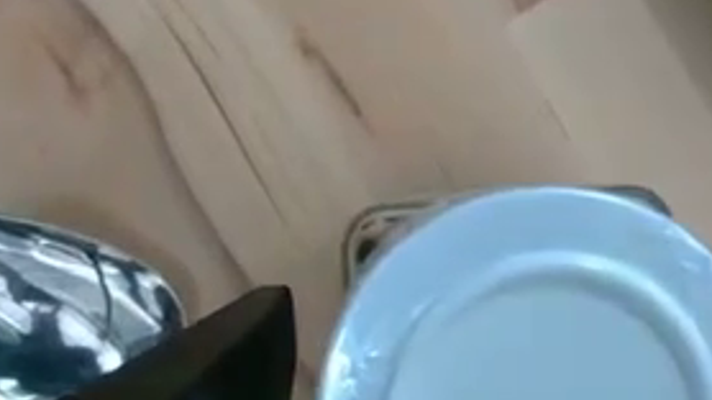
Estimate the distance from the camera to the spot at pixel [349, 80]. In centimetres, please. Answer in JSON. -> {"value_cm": 18.7}
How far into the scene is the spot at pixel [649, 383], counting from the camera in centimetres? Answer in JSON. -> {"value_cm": 7.5}
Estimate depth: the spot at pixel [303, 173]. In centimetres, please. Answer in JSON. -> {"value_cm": 18.8}
